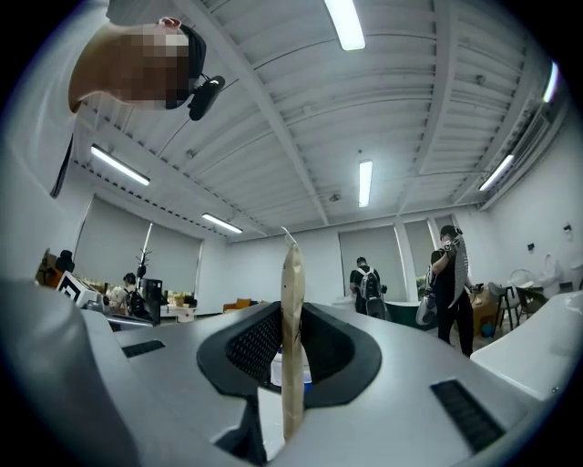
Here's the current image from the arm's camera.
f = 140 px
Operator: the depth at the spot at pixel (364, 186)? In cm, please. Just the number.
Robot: 192.9
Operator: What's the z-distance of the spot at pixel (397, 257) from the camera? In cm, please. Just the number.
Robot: 297.3
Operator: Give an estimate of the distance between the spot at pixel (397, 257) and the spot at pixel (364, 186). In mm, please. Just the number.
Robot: 2282
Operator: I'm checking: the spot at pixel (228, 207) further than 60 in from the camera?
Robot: Yes.
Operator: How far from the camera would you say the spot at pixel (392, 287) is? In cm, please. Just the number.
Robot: 281.3
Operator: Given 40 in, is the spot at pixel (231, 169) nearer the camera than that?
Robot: No.
